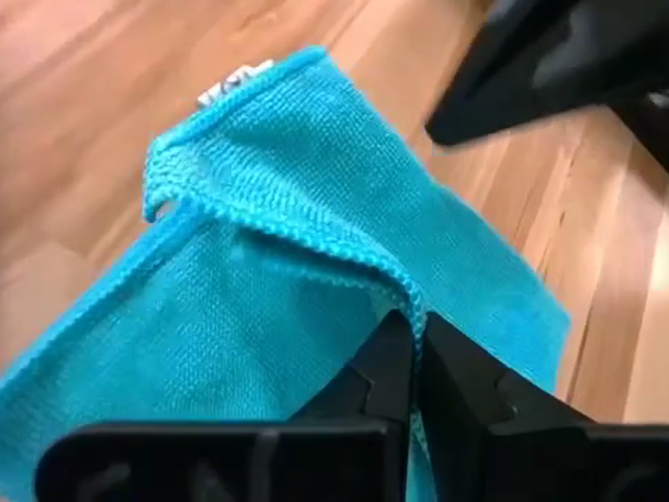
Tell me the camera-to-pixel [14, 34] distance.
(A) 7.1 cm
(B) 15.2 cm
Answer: (B)
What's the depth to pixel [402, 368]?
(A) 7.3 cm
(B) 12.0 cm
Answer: (A)
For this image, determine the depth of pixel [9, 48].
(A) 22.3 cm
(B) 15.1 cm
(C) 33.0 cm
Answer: (B)
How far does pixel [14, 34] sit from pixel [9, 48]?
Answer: 0.5 cm
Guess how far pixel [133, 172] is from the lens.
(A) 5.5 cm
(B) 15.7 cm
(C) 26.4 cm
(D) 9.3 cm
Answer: (B)
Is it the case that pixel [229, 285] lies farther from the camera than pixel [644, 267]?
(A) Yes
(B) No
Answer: (B)
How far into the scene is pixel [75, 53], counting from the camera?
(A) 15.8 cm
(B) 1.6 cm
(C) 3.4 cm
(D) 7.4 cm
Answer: (A)
